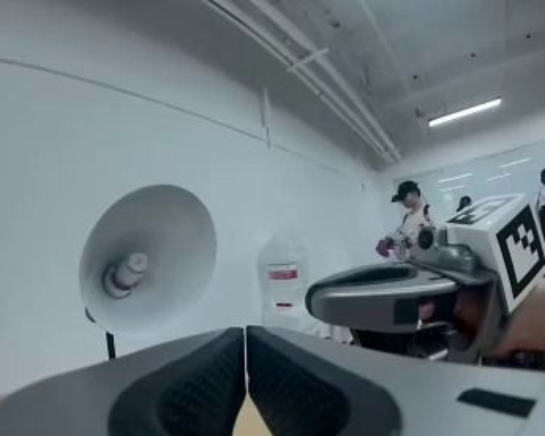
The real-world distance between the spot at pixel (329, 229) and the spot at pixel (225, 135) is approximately 1.51m.
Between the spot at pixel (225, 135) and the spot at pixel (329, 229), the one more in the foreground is the spot at pixel (225, 135).
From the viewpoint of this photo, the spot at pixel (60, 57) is 0.76m away.
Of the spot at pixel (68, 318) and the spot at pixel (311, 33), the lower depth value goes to the spot at pixel (68, 318).
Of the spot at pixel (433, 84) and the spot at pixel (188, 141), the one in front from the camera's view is the spot at pixel (188, 141).
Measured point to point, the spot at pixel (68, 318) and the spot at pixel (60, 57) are 1.25m apart.
